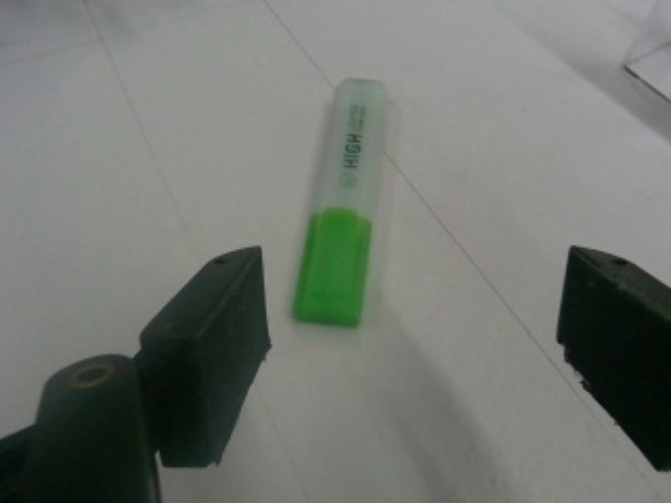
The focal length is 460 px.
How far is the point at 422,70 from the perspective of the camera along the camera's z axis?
23.6 centimetres

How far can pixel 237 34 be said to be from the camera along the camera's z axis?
10.09 inches

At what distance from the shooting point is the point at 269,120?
22.0 cm

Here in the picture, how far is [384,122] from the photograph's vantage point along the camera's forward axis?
20.9 centimetres

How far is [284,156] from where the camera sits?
0.681 feet

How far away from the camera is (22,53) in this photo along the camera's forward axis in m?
0.248

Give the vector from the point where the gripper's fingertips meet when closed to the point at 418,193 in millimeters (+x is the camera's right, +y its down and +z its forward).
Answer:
(18, -31, 82)

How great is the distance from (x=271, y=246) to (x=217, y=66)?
11.8cm

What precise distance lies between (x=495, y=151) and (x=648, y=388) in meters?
0.152

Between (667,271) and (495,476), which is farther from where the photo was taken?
(667,271)

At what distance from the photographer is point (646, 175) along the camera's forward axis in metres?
0.195

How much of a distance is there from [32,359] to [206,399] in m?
0.124

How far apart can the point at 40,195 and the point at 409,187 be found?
15.4 centimetres

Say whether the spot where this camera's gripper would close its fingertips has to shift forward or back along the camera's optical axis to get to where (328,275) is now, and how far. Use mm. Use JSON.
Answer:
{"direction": "forward", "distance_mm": 48}

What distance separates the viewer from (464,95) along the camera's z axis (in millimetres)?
225

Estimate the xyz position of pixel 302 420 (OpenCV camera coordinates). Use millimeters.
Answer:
(-10, 54, 148)

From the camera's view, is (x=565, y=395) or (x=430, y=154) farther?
(x=430, y=154)

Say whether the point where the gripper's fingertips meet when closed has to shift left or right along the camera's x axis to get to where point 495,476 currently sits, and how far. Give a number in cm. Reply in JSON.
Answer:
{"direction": "right", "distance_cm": 3.1}

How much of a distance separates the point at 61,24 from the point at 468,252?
25.3 centimetres

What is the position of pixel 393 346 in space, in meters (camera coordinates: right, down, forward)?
(0.020, 0.033, 0.159)

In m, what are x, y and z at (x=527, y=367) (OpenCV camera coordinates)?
(0.067, 0.040, 0.153)

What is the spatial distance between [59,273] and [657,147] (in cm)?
26.4

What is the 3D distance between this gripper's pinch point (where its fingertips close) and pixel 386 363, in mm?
55

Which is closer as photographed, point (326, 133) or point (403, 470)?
point (403, 470)

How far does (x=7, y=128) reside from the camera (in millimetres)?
220

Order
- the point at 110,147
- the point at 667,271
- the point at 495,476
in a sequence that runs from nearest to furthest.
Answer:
the point at 495,476 < the point at 667,271 < the point at 110,147

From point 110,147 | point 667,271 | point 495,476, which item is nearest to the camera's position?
point 495,476
